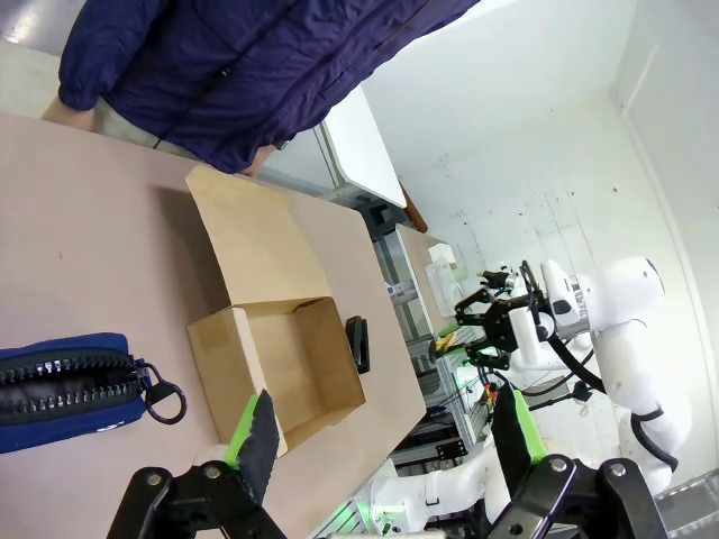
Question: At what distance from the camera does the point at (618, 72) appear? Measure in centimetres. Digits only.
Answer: 250.7

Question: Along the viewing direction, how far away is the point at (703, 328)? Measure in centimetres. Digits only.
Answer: 250.0

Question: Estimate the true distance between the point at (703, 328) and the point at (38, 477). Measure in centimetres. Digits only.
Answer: 388.0

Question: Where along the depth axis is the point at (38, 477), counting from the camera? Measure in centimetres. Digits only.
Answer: 24.4

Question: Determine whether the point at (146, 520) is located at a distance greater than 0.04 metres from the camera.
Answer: Yes

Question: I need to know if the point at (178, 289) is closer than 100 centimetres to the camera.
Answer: Yes

